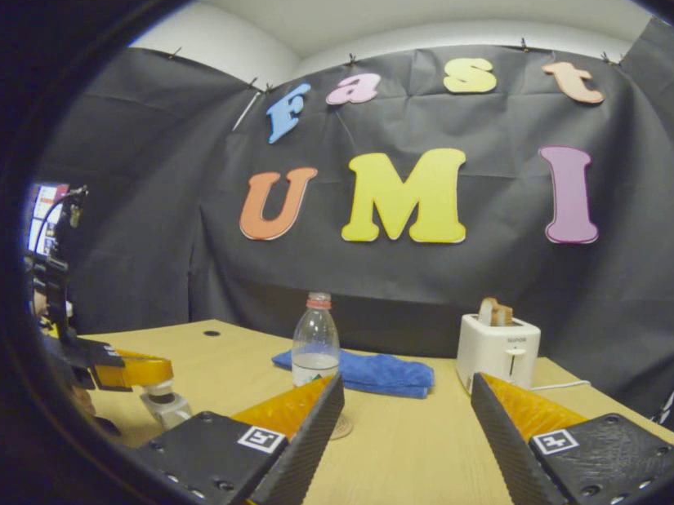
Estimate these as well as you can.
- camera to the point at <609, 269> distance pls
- Roughly 36.3 cm.
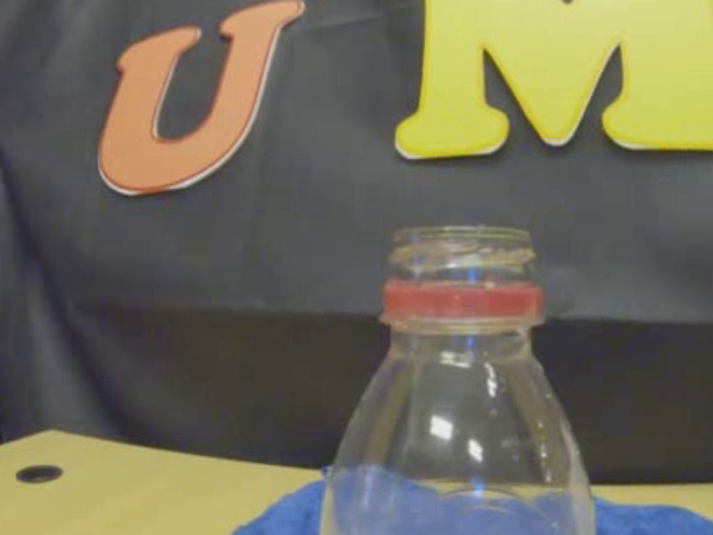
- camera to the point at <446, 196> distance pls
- Roughly 53.8 cm.
